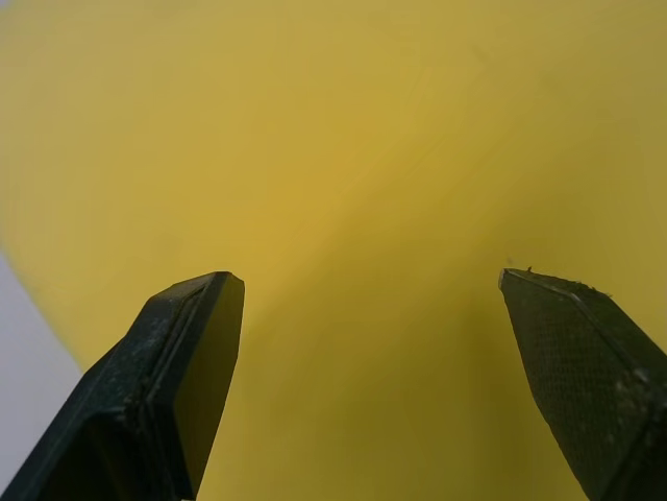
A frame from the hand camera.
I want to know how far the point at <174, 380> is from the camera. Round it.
0.06 metres
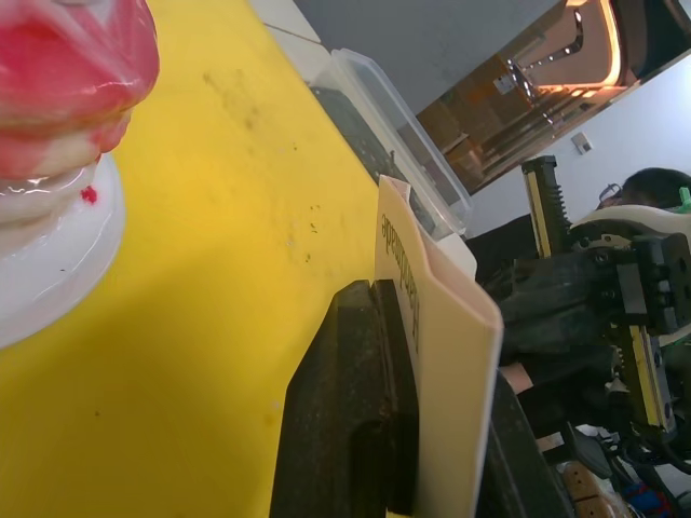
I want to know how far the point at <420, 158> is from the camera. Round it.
0.52 metres
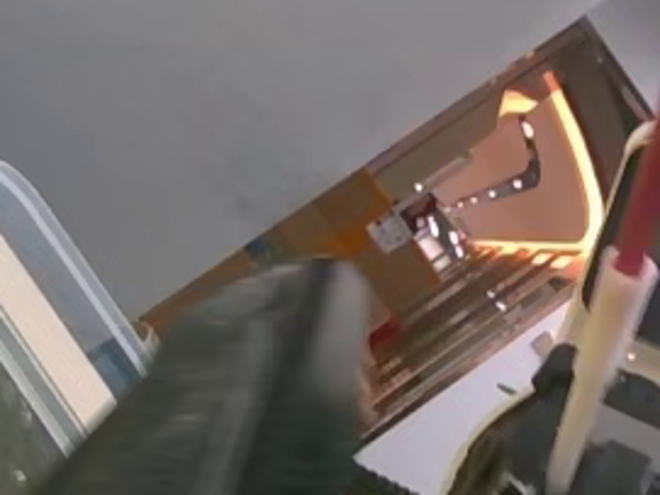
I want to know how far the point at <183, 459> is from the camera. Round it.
0.07 metres
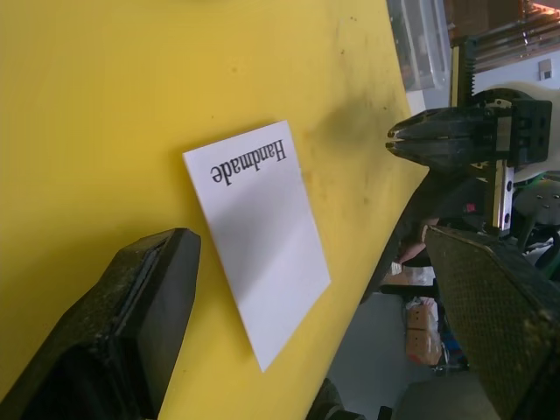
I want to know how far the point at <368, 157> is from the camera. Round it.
0.28 metres
